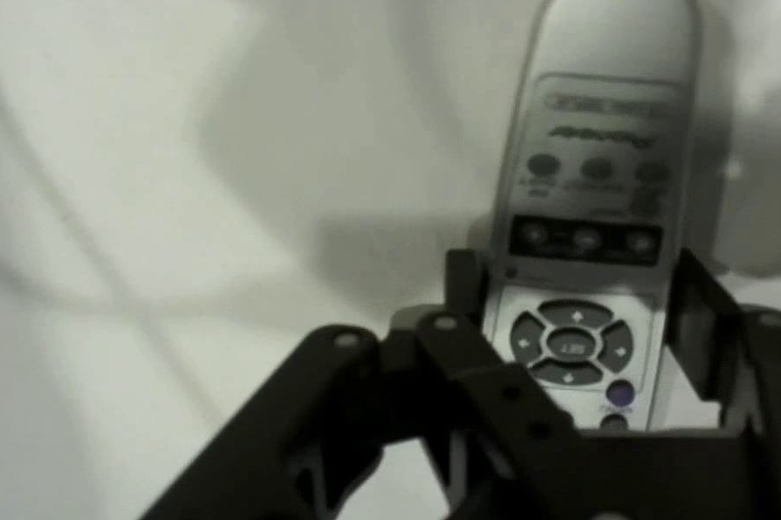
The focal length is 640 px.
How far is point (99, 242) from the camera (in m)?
0.18
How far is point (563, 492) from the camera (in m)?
0.07
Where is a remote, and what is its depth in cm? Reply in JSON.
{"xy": [588, 205], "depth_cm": 14.4}
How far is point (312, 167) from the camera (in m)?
0.17
